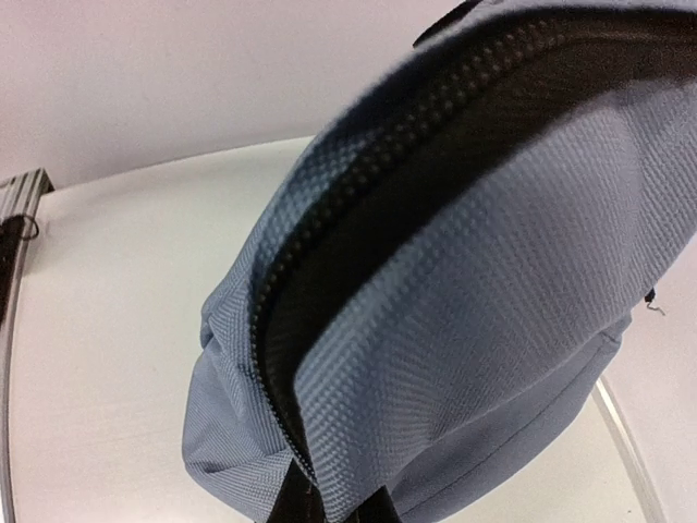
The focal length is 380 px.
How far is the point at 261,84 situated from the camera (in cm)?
53.2

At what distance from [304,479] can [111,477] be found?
1.175 ft

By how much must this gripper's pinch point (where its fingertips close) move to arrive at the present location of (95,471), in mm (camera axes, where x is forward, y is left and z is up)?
(195, 256, -165)

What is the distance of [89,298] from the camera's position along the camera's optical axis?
0.404 metres

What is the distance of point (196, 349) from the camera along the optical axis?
15.16 inches

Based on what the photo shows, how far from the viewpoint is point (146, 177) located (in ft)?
1.752

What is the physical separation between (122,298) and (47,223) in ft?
0.732

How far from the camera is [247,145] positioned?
61.8 centimetres

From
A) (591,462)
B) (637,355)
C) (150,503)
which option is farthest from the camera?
(637,355)

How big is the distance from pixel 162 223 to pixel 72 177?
0.783 feet

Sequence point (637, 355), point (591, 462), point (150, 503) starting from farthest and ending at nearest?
point (637, 355) > point (591, 462) > point (150, 503)

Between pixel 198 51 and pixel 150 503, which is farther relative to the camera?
pixel 198 51

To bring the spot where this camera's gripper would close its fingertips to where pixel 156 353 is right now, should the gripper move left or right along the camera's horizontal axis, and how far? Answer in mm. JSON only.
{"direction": "left", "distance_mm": 208}

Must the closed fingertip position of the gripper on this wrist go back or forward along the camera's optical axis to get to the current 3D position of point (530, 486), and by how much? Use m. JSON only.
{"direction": "forward", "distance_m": 0.227}

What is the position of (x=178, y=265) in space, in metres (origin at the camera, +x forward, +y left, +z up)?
(0.446, 0.206, -0.004)

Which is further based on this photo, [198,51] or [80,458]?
[198,51]

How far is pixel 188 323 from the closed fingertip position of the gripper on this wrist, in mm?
356

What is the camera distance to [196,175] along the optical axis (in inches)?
21.33

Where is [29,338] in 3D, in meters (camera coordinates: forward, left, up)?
(0.359, 0.396, -0.097)

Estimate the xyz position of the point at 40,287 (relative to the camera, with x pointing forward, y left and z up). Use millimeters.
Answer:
(402, 412, -34)

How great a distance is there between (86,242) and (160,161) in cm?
20.0

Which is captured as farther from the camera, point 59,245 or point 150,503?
point 59,245

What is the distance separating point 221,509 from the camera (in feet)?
0.956

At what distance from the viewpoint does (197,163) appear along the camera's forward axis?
560 millimetres

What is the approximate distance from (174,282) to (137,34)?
344 millimetres

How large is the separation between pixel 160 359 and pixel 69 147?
1.312 feet

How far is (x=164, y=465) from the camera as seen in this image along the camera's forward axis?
0.308m
